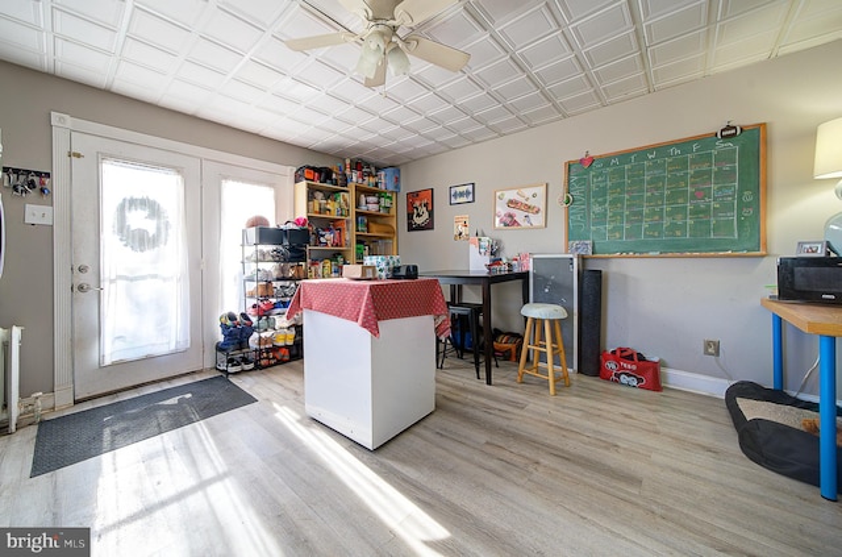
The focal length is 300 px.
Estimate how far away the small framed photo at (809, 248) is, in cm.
211.7
